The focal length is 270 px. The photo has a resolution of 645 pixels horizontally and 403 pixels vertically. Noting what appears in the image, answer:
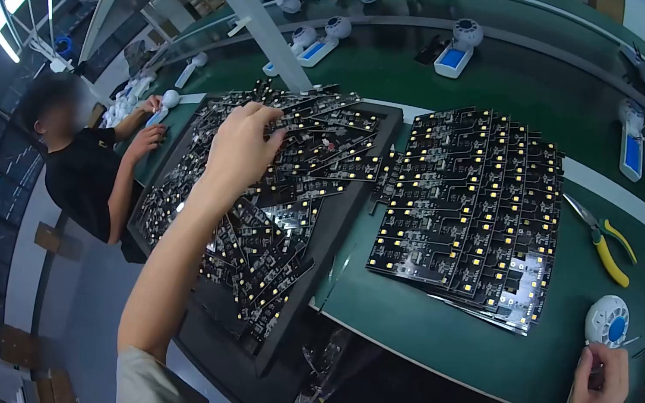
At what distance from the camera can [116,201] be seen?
62.0cm

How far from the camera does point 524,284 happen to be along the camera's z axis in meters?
0.206

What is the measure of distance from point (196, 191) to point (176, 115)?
2.187 feet

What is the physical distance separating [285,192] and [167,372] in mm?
281

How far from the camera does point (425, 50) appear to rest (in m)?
0.451

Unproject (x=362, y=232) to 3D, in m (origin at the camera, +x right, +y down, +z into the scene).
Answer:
(0.050, 0.040, 0.335)

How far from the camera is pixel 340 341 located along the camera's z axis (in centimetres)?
49.9

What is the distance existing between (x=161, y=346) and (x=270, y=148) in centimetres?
26.3

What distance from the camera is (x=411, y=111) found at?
1.263ft

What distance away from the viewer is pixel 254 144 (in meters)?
0.286

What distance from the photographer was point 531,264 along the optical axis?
0.211 metres

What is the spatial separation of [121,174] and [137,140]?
116mm

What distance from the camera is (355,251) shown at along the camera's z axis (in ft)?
1.074

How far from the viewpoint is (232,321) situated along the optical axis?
0.340 meters

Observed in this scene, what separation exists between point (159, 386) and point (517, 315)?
0.357m

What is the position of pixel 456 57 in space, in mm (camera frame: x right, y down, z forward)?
(246, -272, 396)

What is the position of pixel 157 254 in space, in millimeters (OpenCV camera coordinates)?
(-179, 53, 244)

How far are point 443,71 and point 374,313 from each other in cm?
40.9
